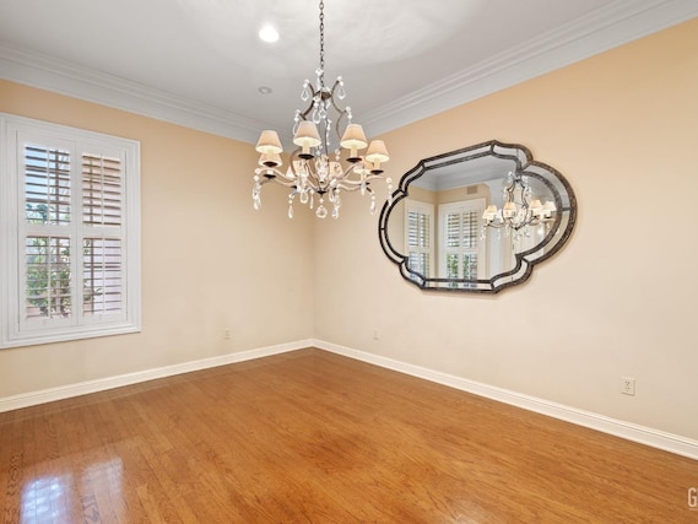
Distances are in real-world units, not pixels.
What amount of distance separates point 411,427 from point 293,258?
301cm

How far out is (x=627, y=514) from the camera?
1829 mm

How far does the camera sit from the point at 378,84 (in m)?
3.60

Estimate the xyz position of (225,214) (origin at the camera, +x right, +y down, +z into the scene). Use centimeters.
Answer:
(-156, -60, 441)

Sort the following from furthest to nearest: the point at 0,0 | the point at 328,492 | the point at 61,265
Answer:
the point at 61,265 > the point at 0,0 > the point at 328,492

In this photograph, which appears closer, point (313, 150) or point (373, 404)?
point (313, 150)

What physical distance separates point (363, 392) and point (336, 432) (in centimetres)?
87

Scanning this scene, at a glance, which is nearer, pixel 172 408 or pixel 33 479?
pixel 33 479

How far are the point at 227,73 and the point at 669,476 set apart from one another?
4.56 m

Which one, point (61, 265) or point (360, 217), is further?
point (360, 217)

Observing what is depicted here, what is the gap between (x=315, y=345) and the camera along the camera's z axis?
5285 mm

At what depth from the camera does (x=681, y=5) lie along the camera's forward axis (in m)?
2.40

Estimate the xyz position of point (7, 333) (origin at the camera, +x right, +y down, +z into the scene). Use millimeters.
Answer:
(-2961, 618, 3011)

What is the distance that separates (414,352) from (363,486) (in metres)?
2.11

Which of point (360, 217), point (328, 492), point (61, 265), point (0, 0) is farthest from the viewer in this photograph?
point (360, 217)

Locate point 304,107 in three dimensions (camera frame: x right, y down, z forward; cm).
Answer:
(-51, -178, 406)

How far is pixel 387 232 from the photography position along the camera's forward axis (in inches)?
169

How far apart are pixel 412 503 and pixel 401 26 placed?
322 cm

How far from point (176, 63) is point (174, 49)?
229 mm

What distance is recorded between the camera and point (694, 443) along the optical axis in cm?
237

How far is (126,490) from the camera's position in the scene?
1993 mm

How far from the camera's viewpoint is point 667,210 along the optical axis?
2482 millimetres

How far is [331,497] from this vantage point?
76.6 inches
